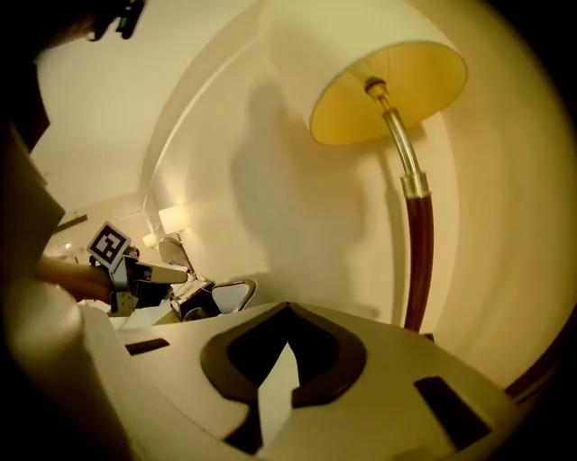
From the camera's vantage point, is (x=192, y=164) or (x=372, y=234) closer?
(x=372, y=234)

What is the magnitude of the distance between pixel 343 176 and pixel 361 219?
0.210 metres

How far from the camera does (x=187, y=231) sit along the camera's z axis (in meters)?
1.459

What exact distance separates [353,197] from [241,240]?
0.801 meters

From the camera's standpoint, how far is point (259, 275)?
982 mm

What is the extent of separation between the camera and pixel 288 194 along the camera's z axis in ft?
2.278

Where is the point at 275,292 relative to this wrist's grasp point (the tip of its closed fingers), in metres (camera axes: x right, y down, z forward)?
(-0.108, 0.403, 0.845)

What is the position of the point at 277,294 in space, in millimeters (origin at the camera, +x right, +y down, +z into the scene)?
(-102, 479, 953)

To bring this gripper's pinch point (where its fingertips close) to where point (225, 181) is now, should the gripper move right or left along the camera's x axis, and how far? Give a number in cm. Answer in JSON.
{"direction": "left", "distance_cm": 46.3}

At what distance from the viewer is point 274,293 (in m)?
0.964

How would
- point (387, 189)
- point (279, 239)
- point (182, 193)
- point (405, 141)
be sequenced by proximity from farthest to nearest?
point (182, 193) > point (279, 239) > point (387, 189) > point (405, 141)

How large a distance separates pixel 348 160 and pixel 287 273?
0.715 metres

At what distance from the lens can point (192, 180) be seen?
1.139 meters

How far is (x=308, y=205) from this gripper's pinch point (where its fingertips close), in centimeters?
59.2

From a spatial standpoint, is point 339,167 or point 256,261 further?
point 256,261

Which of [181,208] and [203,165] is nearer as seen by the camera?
[203,165]

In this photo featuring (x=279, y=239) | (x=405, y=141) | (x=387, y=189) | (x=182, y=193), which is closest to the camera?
(x=405, y=141)

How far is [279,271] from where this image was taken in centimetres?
87.1

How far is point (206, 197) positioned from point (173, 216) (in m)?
0.761

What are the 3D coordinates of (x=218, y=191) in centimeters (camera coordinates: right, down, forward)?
(-56.3, -30.9, 96.3)

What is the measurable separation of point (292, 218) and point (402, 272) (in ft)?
2.042

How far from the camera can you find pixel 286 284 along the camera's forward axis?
880 millimetres

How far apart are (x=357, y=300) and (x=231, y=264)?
101.7 centimetres

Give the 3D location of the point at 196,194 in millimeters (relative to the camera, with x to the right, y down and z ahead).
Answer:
(-933, -364, 1152)

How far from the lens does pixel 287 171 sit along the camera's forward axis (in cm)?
66.0

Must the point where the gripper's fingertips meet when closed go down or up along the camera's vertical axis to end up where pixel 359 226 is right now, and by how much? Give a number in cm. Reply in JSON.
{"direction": "up", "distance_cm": 7.3}

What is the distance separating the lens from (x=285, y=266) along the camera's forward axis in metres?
0.838
